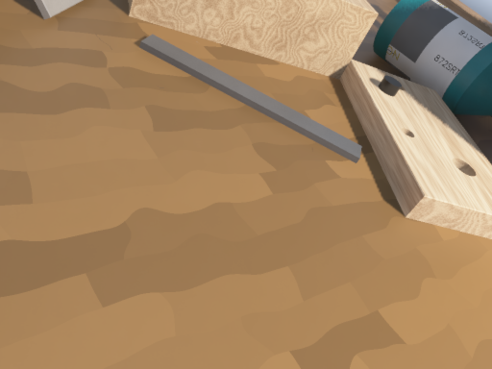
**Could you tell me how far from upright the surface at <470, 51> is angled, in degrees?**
about 38°

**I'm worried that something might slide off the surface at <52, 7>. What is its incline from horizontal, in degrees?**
about 50°

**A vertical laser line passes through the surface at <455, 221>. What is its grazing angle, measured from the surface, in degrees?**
about 0°

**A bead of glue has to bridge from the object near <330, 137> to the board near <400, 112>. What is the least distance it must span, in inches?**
about 0.5 inches

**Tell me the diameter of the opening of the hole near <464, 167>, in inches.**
about 0.6 inches

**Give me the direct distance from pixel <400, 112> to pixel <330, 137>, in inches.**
about 2.5 inches

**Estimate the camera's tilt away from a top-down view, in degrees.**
about 53°

